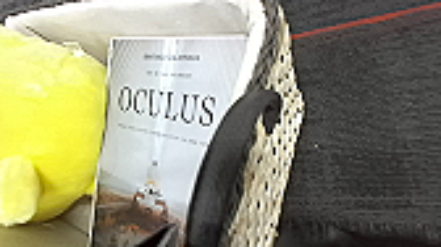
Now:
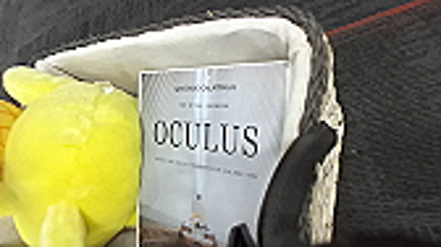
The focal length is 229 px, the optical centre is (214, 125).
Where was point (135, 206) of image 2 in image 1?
[94, 171]
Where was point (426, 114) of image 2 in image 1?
[385, 118]
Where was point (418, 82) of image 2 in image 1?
[383, 89]
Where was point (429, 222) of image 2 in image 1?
[372, 219]
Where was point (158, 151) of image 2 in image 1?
[121, 117]
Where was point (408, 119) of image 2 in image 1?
[368, 121]
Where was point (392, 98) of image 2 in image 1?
[358, 101]
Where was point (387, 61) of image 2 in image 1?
[358, 66]
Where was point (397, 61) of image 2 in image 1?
[368, 67]
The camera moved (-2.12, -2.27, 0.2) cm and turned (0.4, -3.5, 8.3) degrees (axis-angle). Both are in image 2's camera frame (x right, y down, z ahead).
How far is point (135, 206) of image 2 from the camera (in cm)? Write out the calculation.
Match in image 1: (94, 171)
Lens distortion: small
Corrected for the turn = (94, 171) rotated by (-0.4, 3.5, -8.3) degrees = (119, 187)
Disparity in y = 187 - 206 = -19 px
Pixels from centre = 187 - 125 = 62 px
Depth = (focal length * move down - pixels from centre * move ahead) / disparity = (229 * (-2.27) - 62 * 0.2) / (-19) = (-519.83 - 12.4) / (-19) = -532.23 / (-19) = 28.0 cm
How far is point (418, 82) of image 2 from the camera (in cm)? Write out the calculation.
Match in image 1: (383, 89)
Lens distortion: small
Corrected for the turn = (383, 89) rotated by (-0.4, 3.5, -8.3) degrees = (398, 63)
Disparity in x = 398 - 418 = -20 px
Pixels from centre = 398 - 214 = 184 px
Depth = (focal length * move right - pixels from centre * move ahead) / disparity = (229 * (-2.12) - 184 * 0.2) / (-20) = (-485.48 - 36.8) / (-20) = -522.28 / (-20) = 26.1 cm
